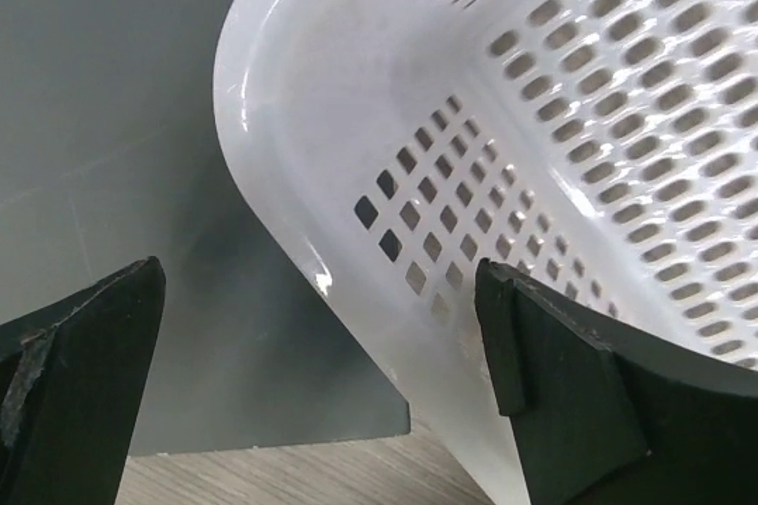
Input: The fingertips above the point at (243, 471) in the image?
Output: Yes.
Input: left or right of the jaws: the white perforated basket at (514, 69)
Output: Right!
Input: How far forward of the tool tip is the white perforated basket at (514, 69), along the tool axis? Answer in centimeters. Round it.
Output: 6 cm or so.
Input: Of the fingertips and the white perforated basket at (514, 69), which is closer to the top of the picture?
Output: The white perforated basket at (514, 69) is nearer the top of the picture than the fingertips.
